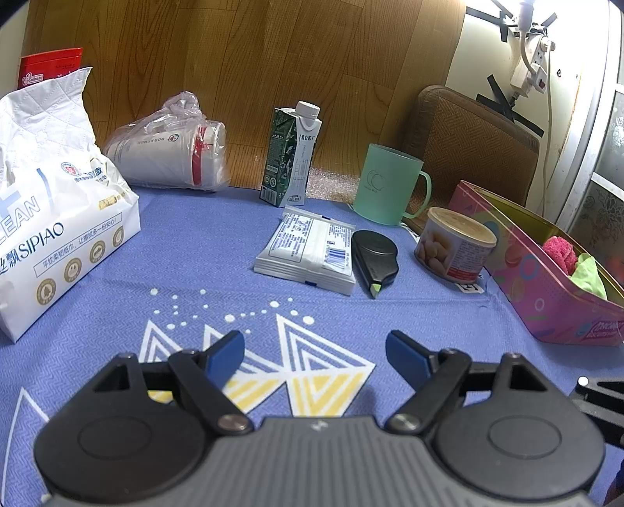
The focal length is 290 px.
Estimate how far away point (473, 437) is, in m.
0.050
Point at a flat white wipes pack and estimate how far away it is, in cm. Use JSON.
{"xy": [307, 250], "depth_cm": 23.6}
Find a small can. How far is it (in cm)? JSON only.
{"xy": [454, 244], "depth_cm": 27.1}
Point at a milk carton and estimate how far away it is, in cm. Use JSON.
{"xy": [290, 156], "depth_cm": 32.4}
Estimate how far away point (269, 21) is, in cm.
29.8
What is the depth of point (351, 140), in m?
0.437
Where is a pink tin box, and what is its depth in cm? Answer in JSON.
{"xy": [518, 273], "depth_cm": 27.3}
